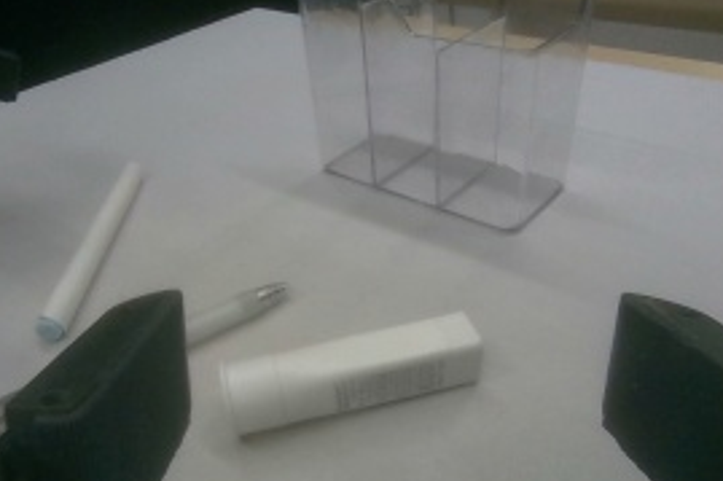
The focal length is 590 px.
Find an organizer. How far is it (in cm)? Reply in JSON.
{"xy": [444, 44], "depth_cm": 24.7}
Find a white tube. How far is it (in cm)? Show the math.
Pixel: (374, 369)
Edge pixels: (226, 401), (478, 346)
Size in pixels = √((478 − 226)² + (401 − 346)²) = 258 px
Real size ≈ 8.5 cm
Distance = focal length × real size ÷ size in pixels = 590 × 8.5 ÷ 258 = 19.4 cm
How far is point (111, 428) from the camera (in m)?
0.07
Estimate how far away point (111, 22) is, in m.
0.93
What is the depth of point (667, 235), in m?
0.27
